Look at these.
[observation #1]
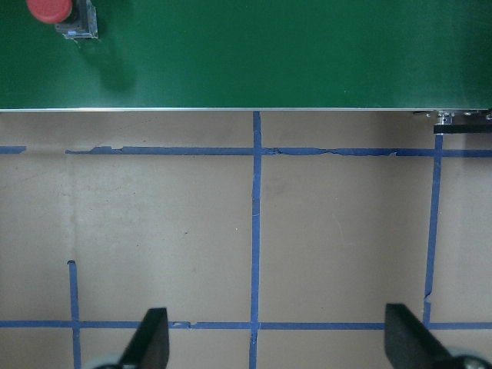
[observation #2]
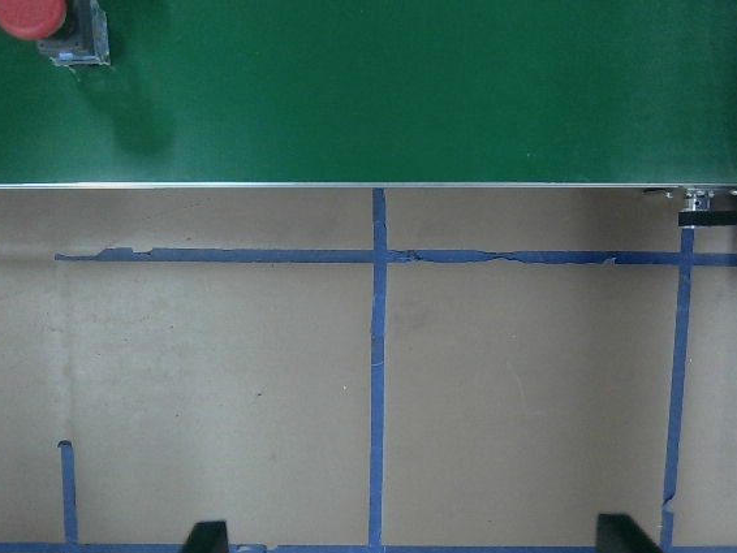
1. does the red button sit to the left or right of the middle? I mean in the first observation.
Left
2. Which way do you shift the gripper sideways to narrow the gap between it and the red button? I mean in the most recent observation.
Left
